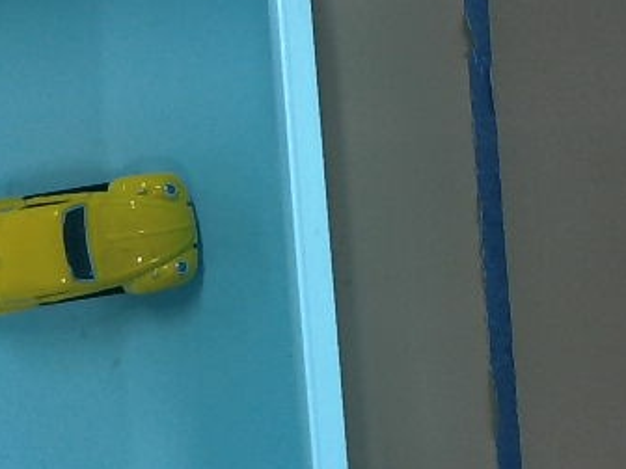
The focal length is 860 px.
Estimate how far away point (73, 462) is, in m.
0.370
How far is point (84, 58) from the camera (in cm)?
37.5
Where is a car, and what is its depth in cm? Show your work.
Location: (116, 237)
Edges: (59, 189), (75, 298)
Size in the image = sqrt((75 - 59)^2 + (298 - 189)^2) = 110 px
Physical size ≈ 4.5 cm
Distance = focal length * physical size / size in the image = 860 * 4.5 / 110 = 35.2 cm
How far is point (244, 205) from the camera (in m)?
0.370
